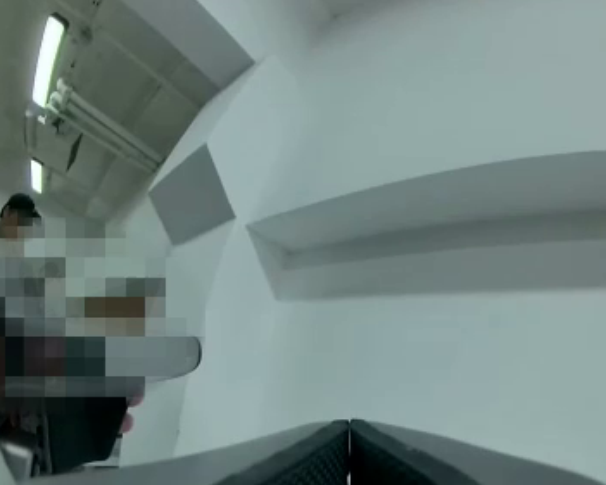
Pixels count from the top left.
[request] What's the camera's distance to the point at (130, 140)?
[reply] Roughly 7.6 feet from the viewpoint.
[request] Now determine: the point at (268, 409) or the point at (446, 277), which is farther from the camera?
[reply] The point at (268, 409) is the more distant one.
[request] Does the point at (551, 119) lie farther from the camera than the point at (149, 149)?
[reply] No.
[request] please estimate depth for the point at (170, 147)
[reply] About 9.0 feet from the camera.
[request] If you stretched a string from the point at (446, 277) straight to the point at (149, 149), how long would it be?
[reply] ~9.3 feet
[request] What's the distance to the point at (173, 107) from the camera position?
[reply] Somewhere near 7.6 feet.
